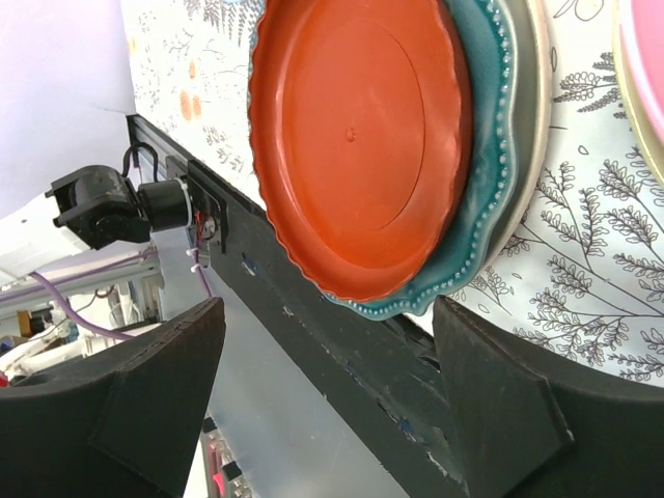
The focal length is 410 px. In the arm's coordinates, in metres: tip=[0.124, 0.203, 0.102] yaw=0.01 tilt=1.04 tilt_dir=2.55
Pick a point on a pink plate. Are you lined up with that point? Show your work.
Pink plate: pixel (641, 35)
Going straight down, the gripper lands at: (433, 270)
Error right in the picture ≈ 0.062 m
Error up in the picture ≈ 0.086 m
Picture right, in the arm's axes = (cos(yaw), sin(yaw)) = (cos(0.01), sin(0.01)) = (1.000, 0.010)
Picture up, in the arm's axes = (-sin(yaw), cos(yaw)) = (-0.010, 1.000)
Move = error right × picture right + error up × picture up = 0.062 × (1.000, 0.010) + 0.086 × (-0.010, 1.000) = (0.061, 0.087) m
New position = tip + move = (0.124, 0.203) + (0.061, 0.087) = (0.185, 0.290) m
Distance to move = √(0.061² + 0.087²) = 0.106 m
Lined up (within 0.02 m)? 0.106 ≥ 0.02, so no
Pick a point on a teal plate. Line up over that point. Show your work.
Teal plate: pixel (485, 26)
Going straight down, the gripper lands at: (433, 270)
Error right in the picture ≈ 0.014 m
Error up in the picture ≈ 0.095 m
Picture right, in the arm's axes = (cos(yaw), sin(yaw)) = (cos(0.01), sin(0.01)) = (1.000, 0.010)
Picture up, in the arm's axes = (-sin(yaw), cos(yaw)) = (-0.010, 1.000)
Move = error right × picture right + error up × picture up = 0.014 × (1.000, 0.010) + 0.095 × (-0.010, 1.000) = (0.013, 0.095) m
New position = tip + move = (0.124, 0.203) + (0.013, 0.095) = (0.137, 0.298) m
Distance to move = √(0.013² + 0.095²) = 0.096 m
Lined up already (within 0.02 m)? 0.096 ≥ 0.02, so no
